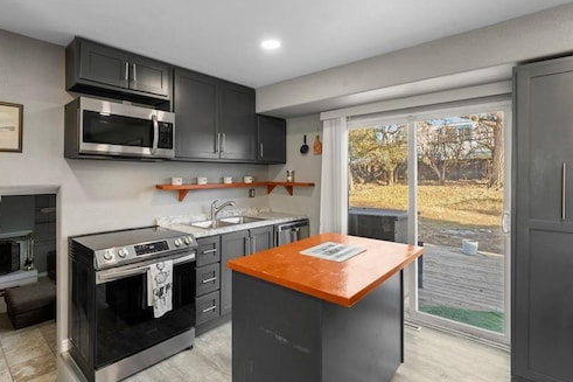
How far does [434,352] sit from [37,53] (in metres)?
3.99

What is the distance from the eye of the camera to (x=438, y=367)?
2482 millimetres

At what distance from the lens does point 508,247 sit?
2.78m

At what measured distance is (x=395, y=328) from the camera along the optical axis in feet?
7.60

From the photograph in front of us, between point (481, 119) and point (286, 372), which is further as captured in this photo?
point (481, 119)

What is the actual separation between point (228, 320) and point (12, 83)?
273 centimetres

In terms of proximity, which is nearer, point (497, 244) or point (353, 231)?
point (497, 244)

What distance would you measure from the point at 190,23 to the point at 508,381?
335 cm

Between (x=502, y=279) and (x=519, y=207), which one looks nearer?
(x=519, y=207)

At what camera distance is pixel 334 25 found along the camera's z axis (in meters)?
2.11

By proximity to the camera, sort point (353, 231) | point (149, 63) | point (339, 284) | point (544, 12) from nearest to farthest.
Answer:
point (339, 284), point (544, 12), point (149, 63), point (353, 231)

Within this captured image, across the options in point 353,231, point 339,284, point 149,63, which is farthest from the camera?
point 353,231

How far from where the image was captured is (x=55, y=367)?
2.34 meters

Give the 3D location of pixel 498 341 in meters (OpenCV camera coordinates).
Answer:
(1.77, 1.26, 2.83)

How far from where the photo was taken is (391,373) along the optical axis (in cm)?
228

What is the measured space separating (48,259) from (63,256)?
2669mm

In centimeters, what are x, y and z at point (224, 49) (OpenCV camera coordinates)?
(-54, -120, 244)

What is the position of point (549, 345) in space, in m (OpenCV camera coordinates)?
(1.64, 0.96, 2.16)

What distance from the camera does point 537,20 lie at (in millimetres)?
2078

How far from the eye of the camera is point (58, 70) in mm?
2204

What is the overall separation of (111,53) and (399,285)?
2878 millimetres

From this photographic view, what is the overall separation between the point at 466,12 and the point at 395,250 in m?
1.64

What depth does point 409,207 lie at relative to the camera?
322 cm
